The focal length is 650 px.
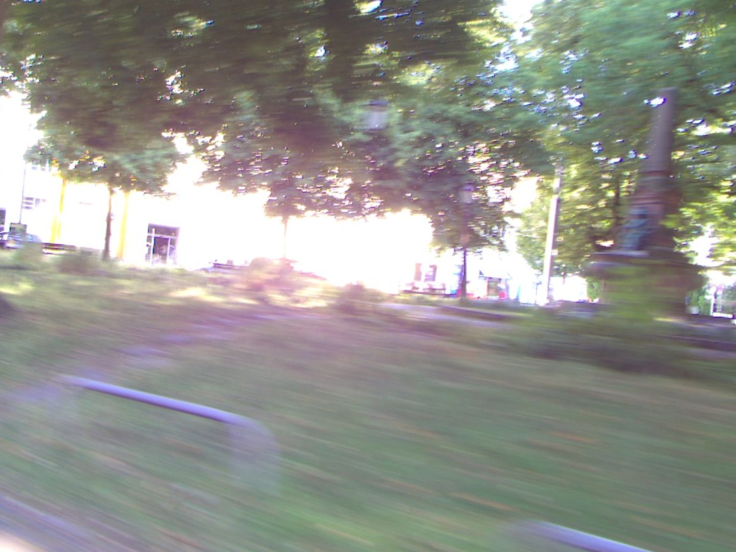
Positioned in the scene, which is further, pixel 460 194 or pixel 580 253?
pixel 580 253

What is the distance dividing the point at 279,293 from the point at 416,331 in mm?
3568

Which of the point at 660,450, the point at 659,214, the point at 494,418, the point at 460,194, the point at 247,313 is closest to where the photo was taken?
the point at 660,450

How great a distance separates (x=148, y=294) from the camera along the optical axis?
965 centimetres

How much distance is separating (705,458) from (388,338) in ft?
11.5

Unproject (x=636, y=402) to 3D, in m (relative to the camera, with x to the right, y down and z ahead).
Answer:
(2.17, 1.00, 5.66)

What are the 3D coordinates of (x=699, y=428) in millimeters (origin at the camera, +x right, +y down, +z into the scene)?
(2452, 1106, 5254)

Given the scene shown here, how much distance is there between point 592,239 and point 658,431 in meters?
28.9

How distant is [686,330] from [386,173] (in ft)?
43.8

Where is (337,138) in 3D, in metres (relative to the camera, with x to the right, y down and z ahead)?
(-0.46, -1.94, 9.55)

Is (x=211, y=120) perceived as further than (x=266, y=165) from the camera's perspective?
No

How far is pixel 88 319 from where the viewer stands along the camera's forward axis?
290 inches

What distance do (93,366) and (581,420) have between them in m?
4.26

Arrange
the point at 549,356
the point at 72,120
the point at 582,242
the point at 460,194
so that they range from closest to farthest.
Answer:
1. the point at 549,356
2. the point at 72,120
3. the point at 460,194
4. the point at 582,242

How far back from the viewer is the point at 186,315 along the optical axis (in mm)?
8265

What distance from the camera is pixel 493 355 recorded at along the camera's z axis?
7.04 metres

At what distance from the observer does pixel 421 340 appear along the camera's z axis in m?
8.04

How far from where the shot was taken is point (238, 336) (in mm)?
7270

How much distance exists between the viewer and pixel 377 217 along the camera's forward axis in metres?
24.2

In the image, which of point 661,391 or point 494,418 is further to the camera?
point 661,391

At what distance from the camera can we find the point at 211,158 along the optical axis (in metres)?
25.6

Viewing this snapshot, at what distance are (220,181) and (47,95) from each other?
1342cm

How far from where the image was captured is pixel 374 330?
327 inches
